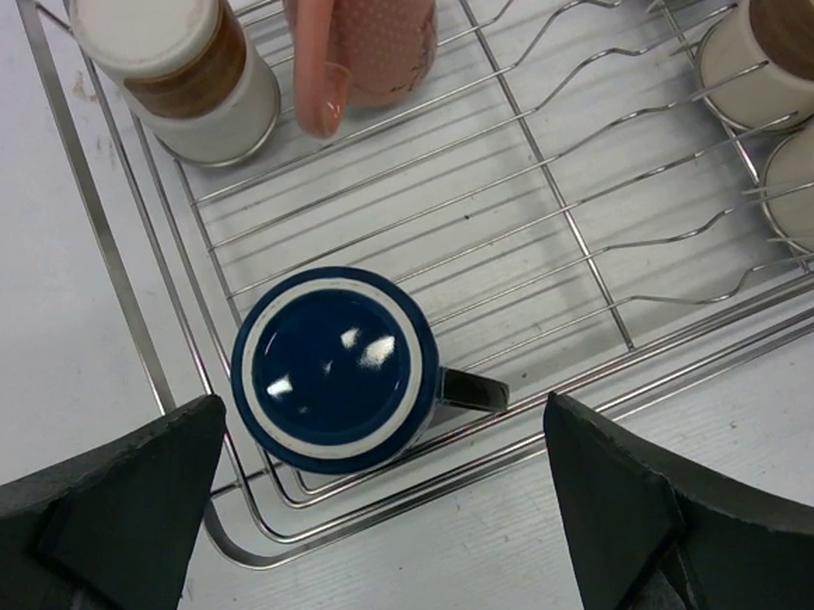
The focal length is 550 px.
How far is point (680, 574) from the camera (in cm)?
8.0
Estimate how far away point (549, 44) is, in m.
0.342
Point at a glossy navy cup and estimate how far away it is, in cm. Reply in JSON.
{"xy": [334, 368], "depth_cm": 21.0}
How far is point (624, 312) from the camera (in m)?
0.322
